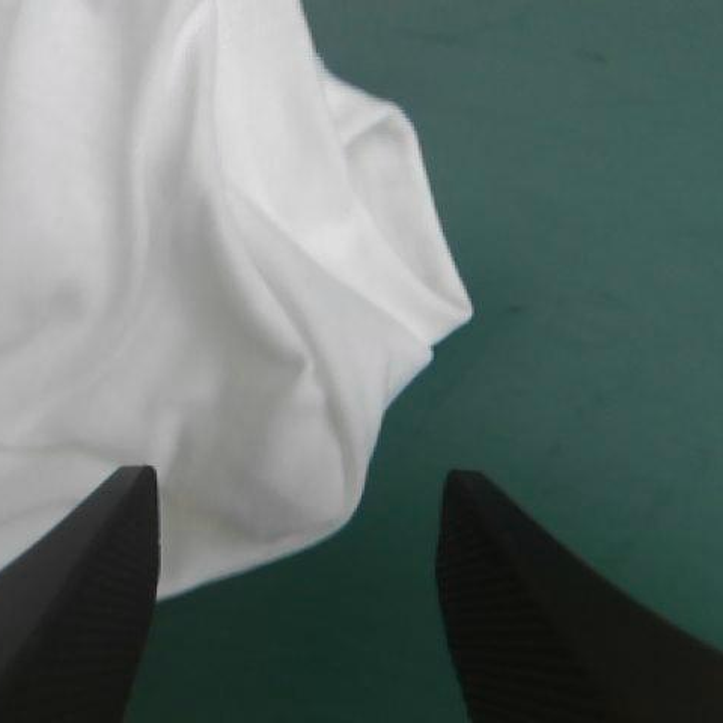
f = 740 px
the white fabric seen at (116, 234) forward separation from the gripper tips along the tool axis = 0.064 metres.
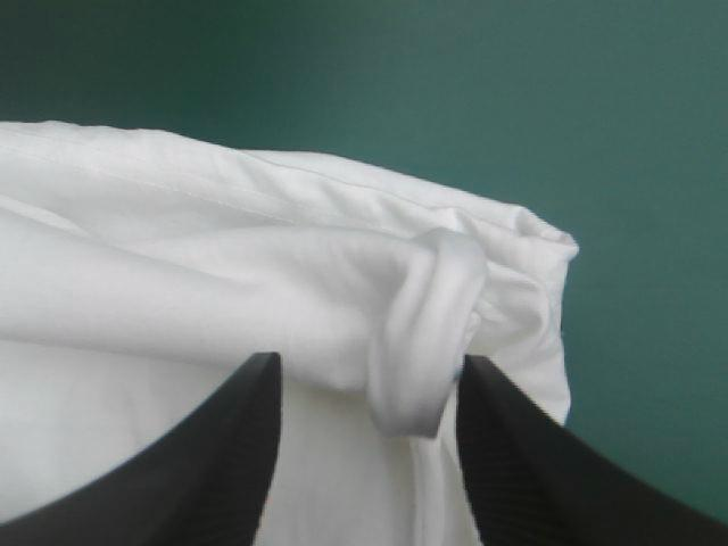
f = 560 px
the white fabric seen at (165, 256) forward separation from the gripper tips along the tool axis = 0.053 metres.
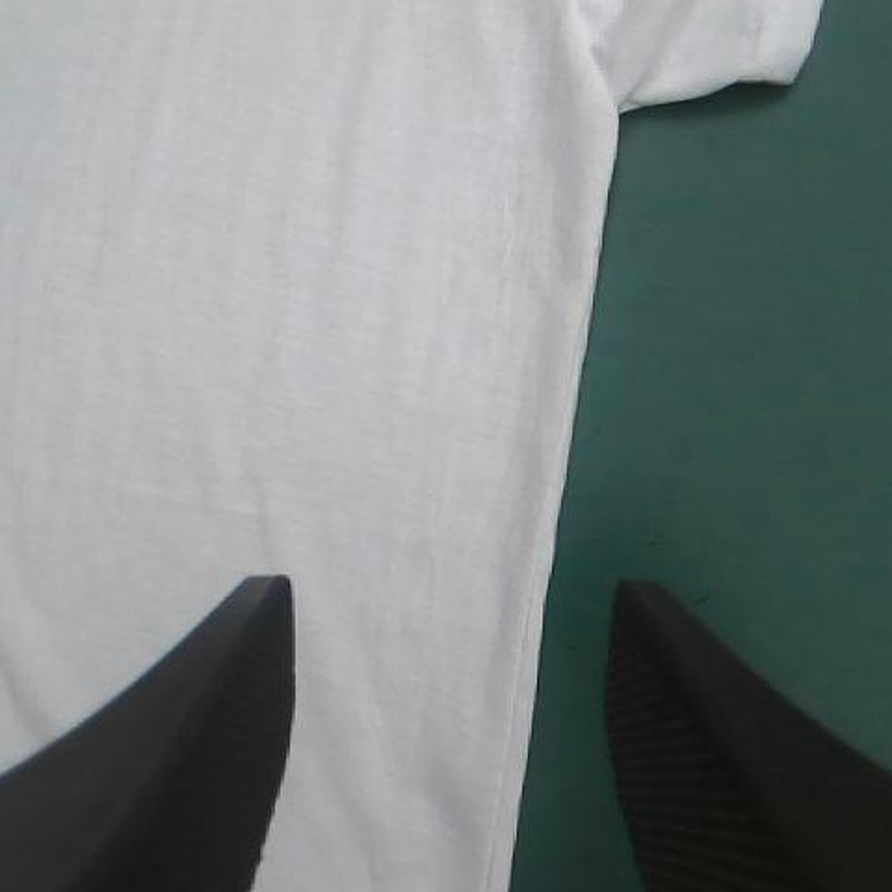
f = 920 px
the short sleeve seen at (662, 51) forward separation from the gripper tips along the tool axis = 0.246 metres.
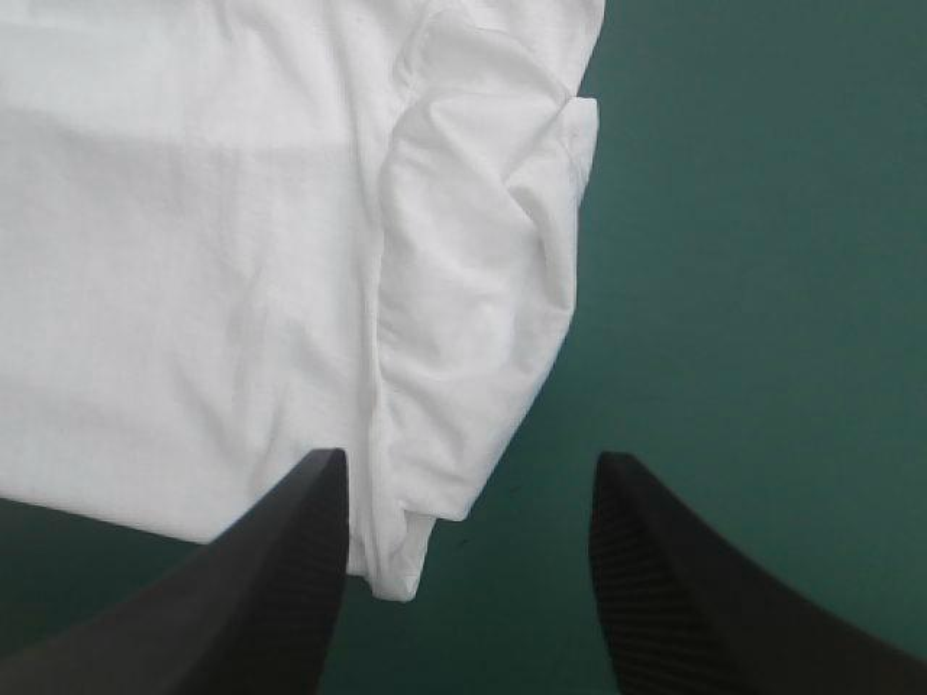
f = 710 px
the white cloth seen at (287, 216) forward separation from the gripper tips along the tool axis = 0.198 metres.
